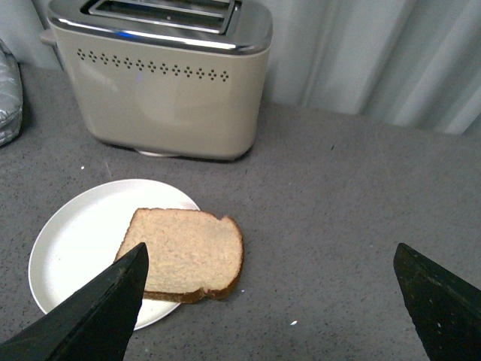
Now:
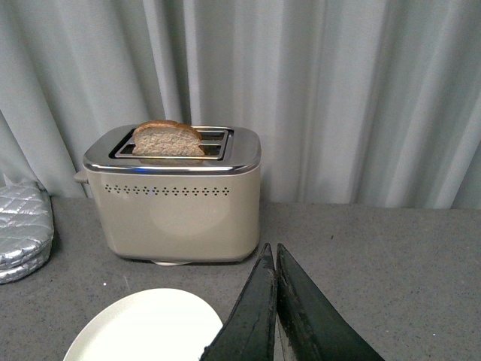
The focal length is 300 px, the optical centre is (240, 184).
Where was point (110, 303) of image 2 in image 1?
[88, 187]
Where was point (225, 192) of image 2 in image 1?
[223, 78]
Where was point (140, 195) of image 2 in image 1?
[120, 68]
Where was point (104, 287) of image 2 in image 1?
[81, 171]
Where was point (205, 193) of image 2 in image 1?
[200, 76]
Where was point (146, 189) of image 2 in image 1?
[128, 61]
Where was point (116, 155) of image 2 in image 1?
[91, 11]
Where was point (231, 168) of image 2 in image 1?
[234, 46]
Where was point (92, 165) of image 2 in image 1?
[60, 19]
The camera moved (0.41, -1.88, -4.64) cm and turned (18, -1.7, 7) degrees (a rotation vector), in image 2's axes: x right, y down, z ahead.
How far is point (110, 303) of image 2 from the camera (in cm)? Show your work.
Same point in image 1: (88, 187)
Lens distortion: small
With the camera's turn undone = (88, 187) rotated by (-18, 1.7, -7) degrees = (97, 303)
Disparity in x = 97 - 110 = -13 px
Pixels from centre = 97 - 240 = -143 px
Depth = (focal length × move right - pixels from centre × move ahead) / disparity = (300 × 0.41 - (-143) × (-4.64)) / (-13) = (123 - 663.52) / (-13) = -540.52 / (-13) = 41.6 cm
